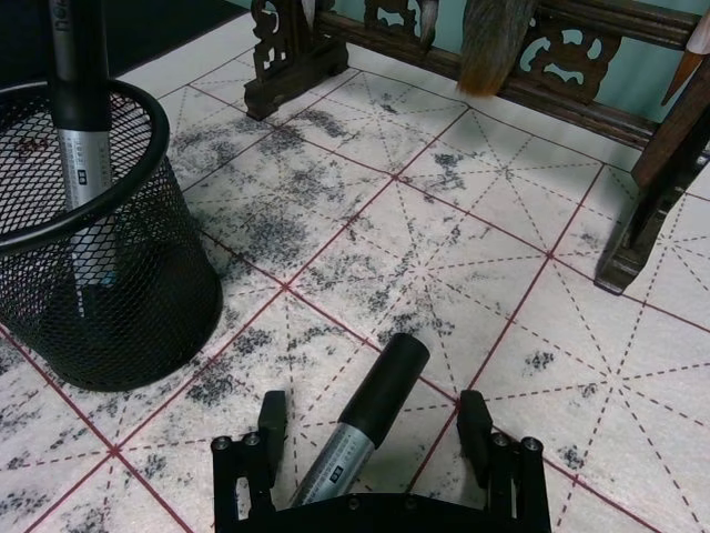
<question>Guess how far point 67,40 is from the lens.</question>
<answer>0.142 m</answer>
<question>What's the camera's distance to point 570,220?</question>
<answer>0.249 m</answer>
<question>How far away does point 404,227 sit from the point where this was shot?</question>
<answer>0.246 m</answer>
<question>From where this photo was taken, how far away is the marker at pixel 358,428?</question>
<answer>0.163 m</answer>
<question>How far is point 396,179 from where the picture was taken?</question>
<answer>0.270 m</answer>
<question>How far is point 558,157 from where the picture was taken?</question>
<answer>0.284 m</answer>
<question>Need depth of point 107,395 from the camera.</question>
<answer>0.186 m</answer>
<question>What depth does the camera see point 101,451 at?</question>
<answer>0.172 m</answer>
